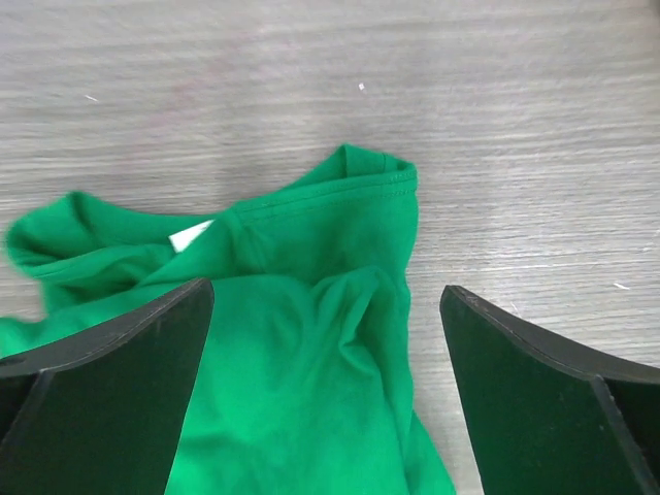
I need to know: is point column 34, row 406 over 100 millimeters from the camera? Write 1 for yes and 0 for no.
0
How far apart are point column 276, row 155 and point column 212, row 72 in real space, point to point?
I get 59 millimeters.
Which one is farther, camera-wise: point column 246, row 345 or point column 394, row 103?
The farther one is point column 394, row 103.
how far away is point column 276, row 155 from the camera in this shot
227 millimeters from the camera.
I'd like to know the distance between point column 34, row 406 and point column 246, row 345.
Roughly 131 millimeters.
Please report the distance between the lens and point column 212, row 72.
227 millimeters or so.
Please report the distance between the lens and point column 554, row 63.
219 millimeters, roughly.
Please give distance of point column 554, row 63 from point column 394, row 103.
Around 90 millimeters.
